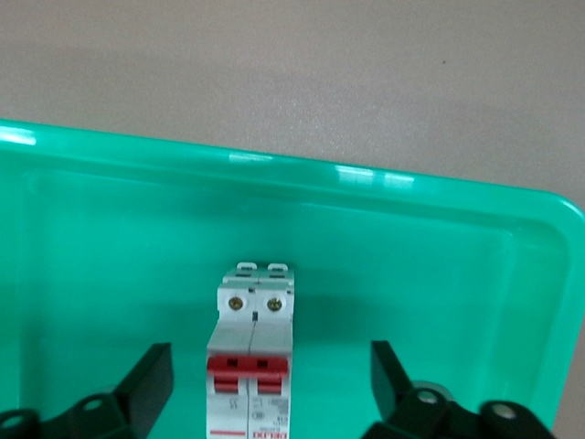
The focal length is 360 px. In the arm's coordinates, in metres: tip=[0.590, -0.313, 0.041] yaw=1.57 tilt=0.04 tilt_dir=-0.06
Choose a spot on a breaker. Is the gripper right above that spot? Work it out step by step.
Breaker: pixel (251, 352)
Going straight down, the gripper lands at: (271, 349)
Error right in the image: about -0.006 m
Error up in the image: about 0.011 m
Image right, in the arm's axes = (cos(yaw), sin(yaw)) = (cos(1.57), sin(1.57)) = (0.001, 1.000)
Image up, in the arm's axes = (-sin(yaw), cos(yaw)) = (-1.000, 0.001)
Move = error right * image right + error up * image up = -0.006 * (0.001, 1.000) + 0.011 * (-1.000, 0.001) = (-0.011, -0.006) m
New position = tip + move = (0.590, -0.313) + (-0.011, -0.006) = (0.579, -0.319) m
Length of the move = sqrt((-0.011)^2 + (-0.006)^2) = 0.013 m
Lined up (within 0.02 m)? 0.013 < 0.02, so yes
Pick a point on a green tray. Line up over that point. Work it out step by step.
Green tray: pixel (411, 265)
Going straight down, the gripper lands at: (271, 349)
Error right in the image: about 0.079 m
Error up in the image: about 0.027 m
Image right, in the arm's axes = (cos(yaw), sin(yaw)) = (cos(1.57), sin(1.57)) = (0.001, 1.000)
Image up, in the arm's axes = (-sin(yaw), cos(yaw)) = (-1.000, 0.001)
Move = error right * image right + error up * image up = 0.079 * (0.001, 1.000) + 0.027 * (-1.000, 0.001) = (-0.027, 0.079) m
New position = tip + move = (0.590, -0.313) + (-0.027, 0.079) = (0.563, -0.234) m
Length of the move = sqrt((-0.027)^2 + 0.079^2) = 0.083 m
Already lined up (within 0.02 m)? 0.083 >= 0.02, so no
